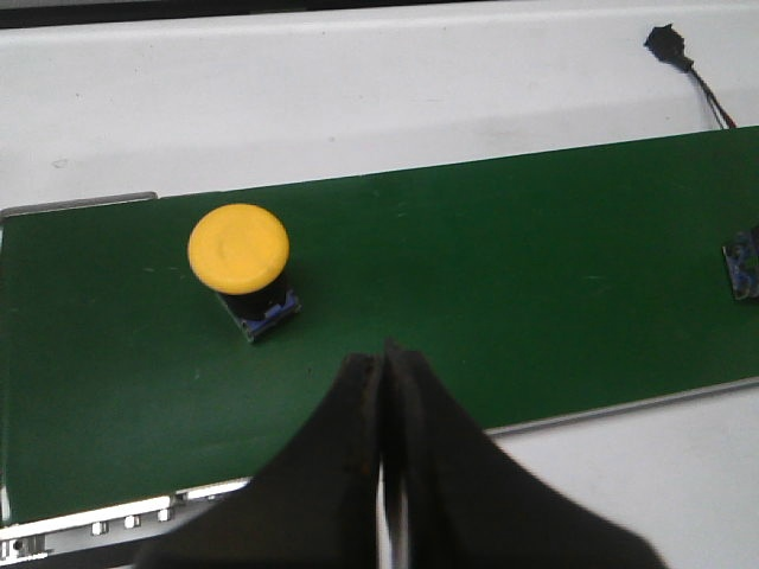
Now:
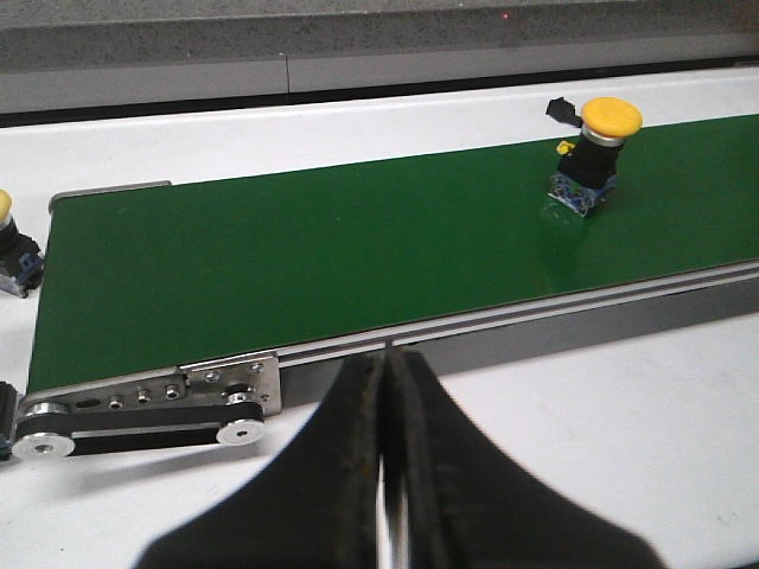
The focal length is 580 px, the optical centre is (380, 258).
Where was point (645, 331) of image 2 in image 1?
[721, 394]
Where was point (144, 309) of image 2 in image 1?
[130, 405]
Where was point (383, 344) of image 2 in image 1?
hidden
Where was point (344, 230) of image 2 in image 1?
[381, 285]
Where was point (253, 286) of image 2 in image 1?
[265, 372]
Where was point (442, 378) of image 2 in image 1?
hidden
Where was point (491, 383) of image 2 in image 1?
[536, 455]
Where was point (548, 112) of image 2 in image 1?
[648, 43]
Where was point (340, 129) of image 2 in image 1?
[376, 59]
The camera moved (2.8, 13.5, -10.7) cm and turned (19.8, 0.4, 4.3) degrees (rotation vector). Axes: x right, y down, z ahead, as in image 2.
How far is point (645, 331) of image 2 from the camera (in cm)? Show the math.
Same point in image 1: (721, 394)
Lens distortion: small
Corrected for the turn = (721, 394) rotated by (-19.8, -0.4, -4.3) degrees = (785, 601)
Shift in y = 601 - 331 = 270 px
Pixels from centre = 601 - 258 = 343 px
Depth = (focal length × move down - pixels from centre × move ahead) / shift = (580 × 13.5 - 343 × (-10.7)) / 270 = (7830 - (-3670.1)) / 270 = 11500.1 / 270 = 42.6 cm
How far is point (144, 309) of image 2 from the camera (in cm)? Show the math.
Same point in image 1: (130, 405)
Lens distortion: small
Corrected for the turn = (130, 405) rotated by (-19.8, -0.4, -4.3) degrees = (103, 674)
Shift in y = 674 - 309 = 365 px
Pixels from centre = 674 - 258 = 416 px
Depth = (focal length × move down - pixels from centre × move ahead) / shift = (580 × 13.5 - 416 × (-10.7)) / 365 = (7830 - (-4451.2)) / 365 = 12281.2 / 365 = 33.6 cm
